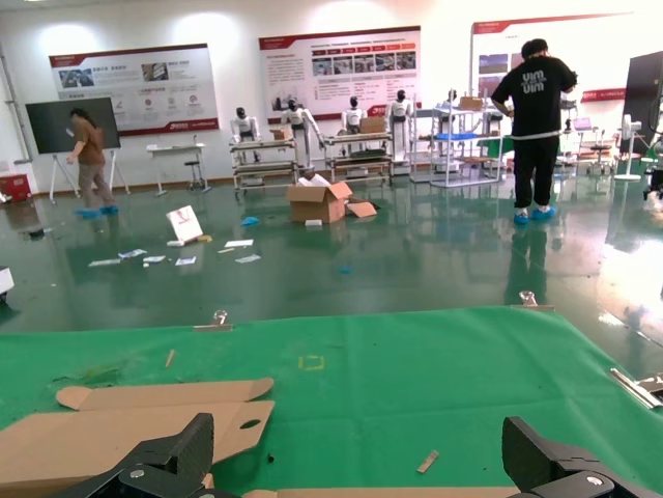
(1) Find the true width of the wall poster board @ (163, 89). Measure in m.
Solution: 1.214 m
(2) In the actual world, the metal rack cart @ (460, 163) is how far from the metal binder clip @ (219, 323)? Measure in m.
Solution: 6.459 m
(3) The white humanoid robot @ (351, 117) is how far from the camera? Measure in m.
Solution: 6.376 m
